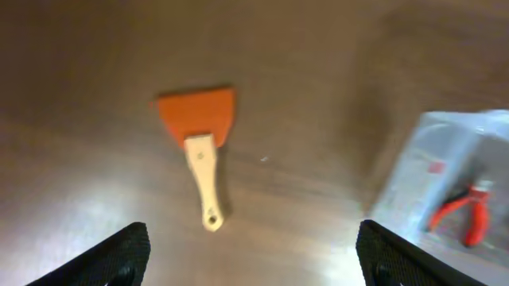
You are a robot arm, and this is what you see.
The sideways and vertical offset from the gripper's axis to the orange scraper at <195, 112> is 7.3cm to the left and 3.3cm down.
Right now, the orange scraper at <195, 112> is 24.4cm from the gripper tips.
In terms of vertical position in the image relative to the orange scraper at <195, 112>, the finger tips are further down.
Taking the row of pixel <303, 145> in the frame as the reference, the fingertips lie below it.
